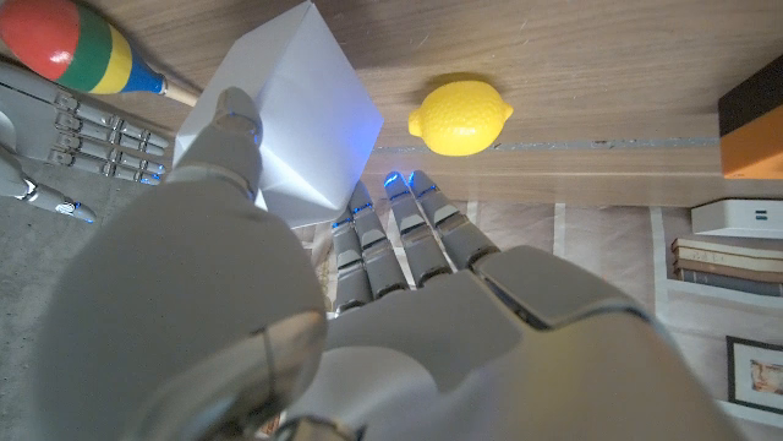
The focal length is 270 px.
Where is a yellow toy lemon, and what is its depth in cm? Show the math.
Pixel: (459, 116)
Edge pixels: (432, 92), (490, 146)
Span in the image = √((490 - 432)² + (146 - 92)²) = 79 px
Real span ≈ 6.6 cm
Depth = focal length · real span / span in the image = 270 · 6.6 / 79 = 22.6 cm
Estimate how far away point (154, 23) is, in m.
0.213
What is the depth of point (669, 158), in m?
0.333
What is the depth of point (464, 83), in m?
0.226
